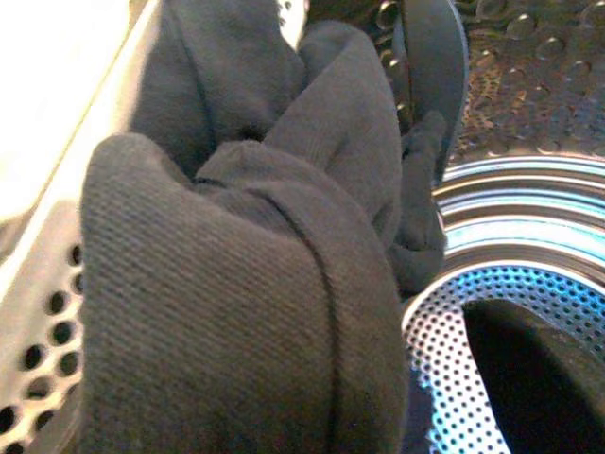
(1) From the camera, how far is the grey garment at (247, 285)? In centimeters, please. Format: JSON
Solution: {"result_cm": 5.5}
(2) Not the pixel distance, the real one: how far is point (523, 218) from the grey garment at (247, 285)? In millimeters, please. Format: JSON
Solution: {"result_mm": 556}
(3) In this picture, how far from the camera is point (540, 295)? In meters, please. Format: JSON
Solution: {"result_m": 0.486}
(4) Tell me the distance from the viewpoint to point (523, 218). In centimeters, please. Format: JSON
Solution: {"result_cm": 51.8}
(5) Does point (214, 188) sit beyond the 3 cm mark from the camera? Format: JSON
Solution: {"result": true}
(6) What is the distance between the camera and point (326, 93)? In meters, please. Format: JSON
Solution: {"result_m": 0.098}
